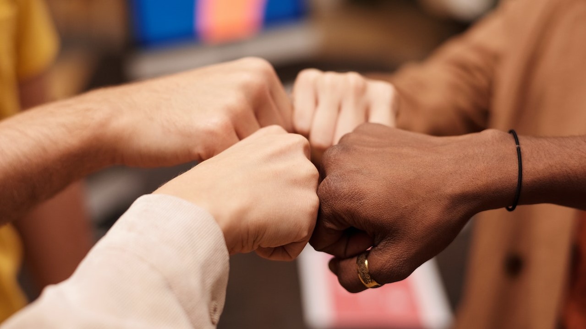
I want to know how far the surface at column 156, row 280 is from the camera. Measure in inches. Tell me briefly. 16.6 inches from the camera.
Less than 10 inches between the lens and the black elastic bracelet? No.
closer one? the surface at column 82, row 145 / the surface at column 431, row 175
Tell me briefly. The surface at column 431, row 175, it seems.
Guess how far the gold ring is from the lens. Measure in inches. Tell me briefly. Somewhere near 19.6 inches.
The surface at column 238, row 231 closer than 33 inches to the lens? Yes.
What's the 3D distance the gold ring at column 365, row 272 to the black elastic bracelet at column 520, row 173 (inches)? Tell me briefly. Estimated: 5.0 inches.
